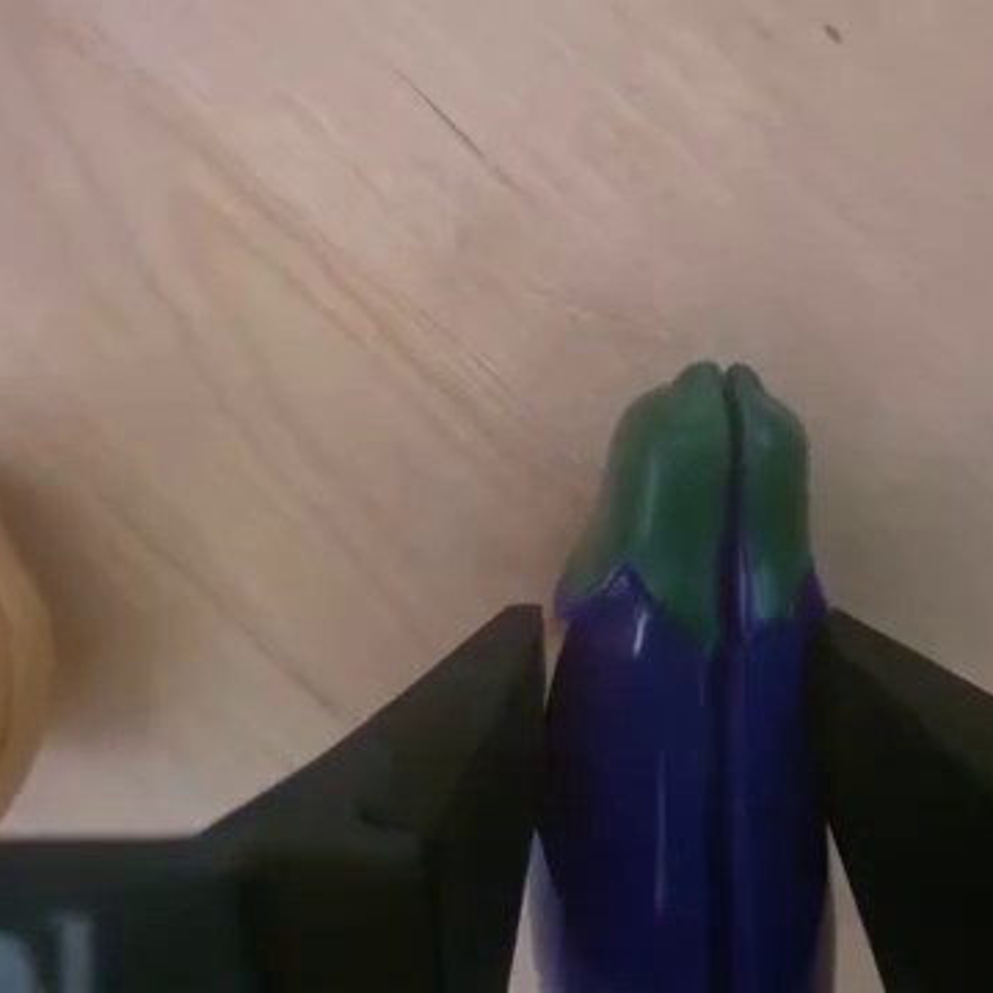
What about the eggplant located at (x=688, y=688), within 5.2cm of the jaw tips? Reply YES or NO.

YES.

